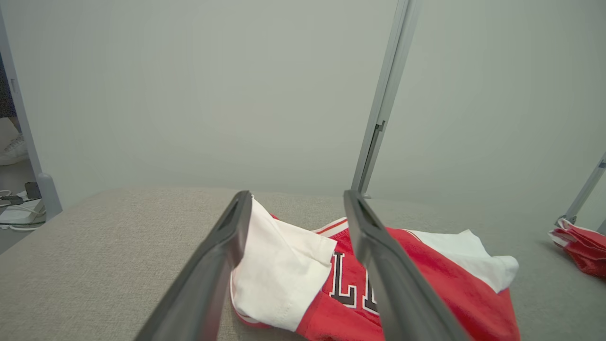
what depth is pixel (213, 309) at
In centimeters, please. approximately 6.1cm
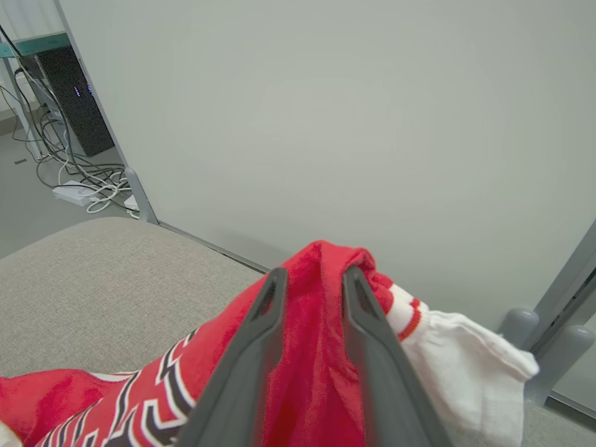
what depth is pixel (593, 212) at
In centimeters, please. approximately 30.6cm
